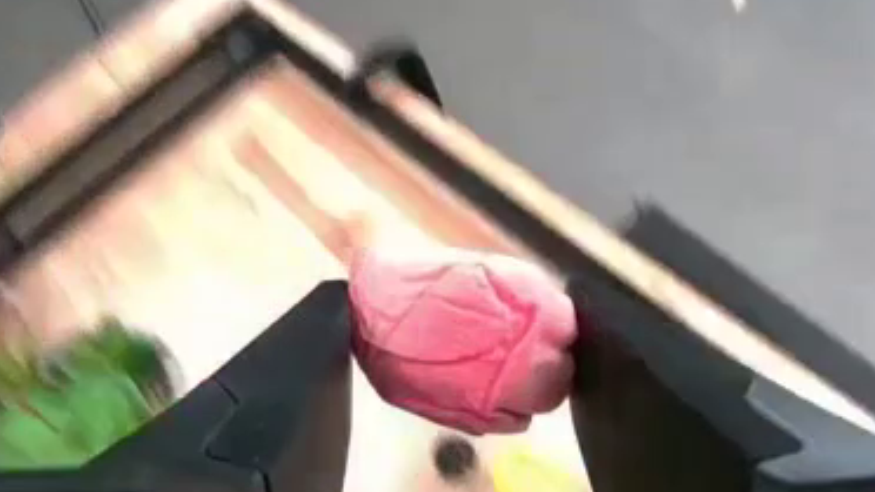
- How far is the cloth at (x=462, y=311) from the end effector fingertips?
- 1.4 cm away.
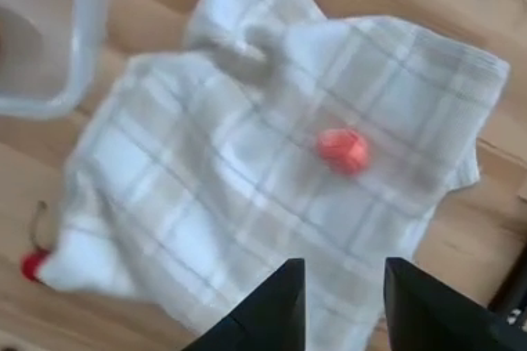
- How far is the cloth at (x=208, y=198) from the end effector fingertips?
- 19.4 cm away.
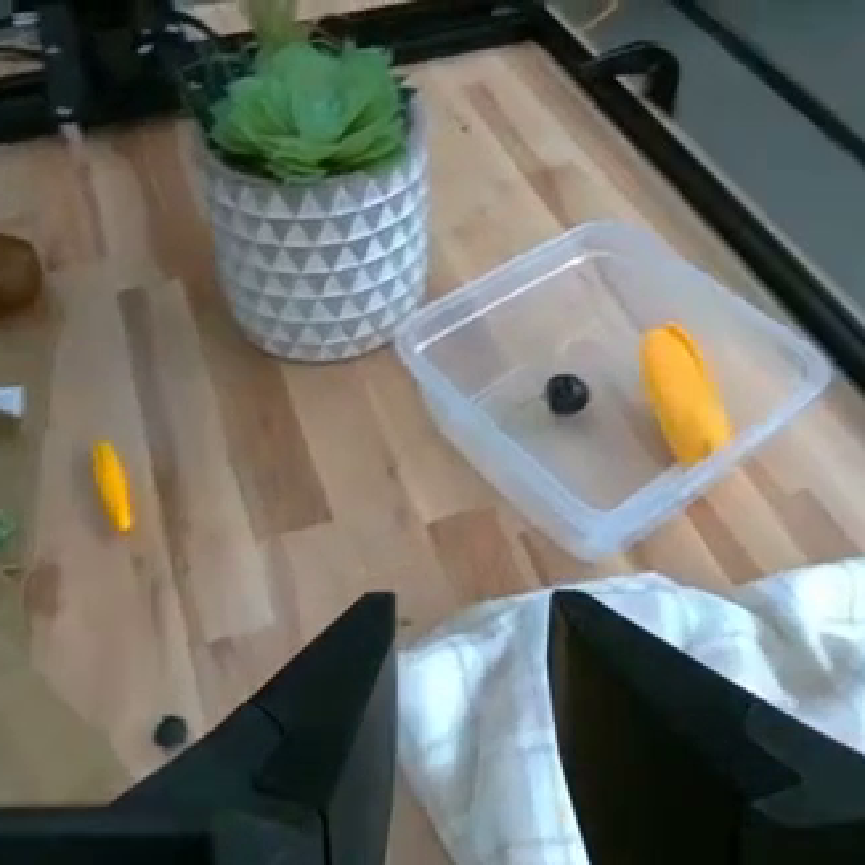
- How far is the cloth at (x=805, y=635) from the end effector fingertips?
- 31.9 cm away.
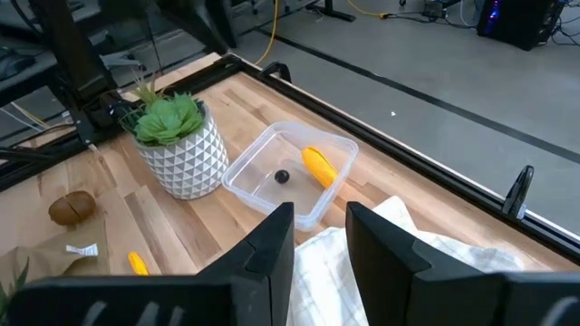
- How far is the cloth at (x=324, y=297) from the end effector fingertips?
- 26.9 cm away.
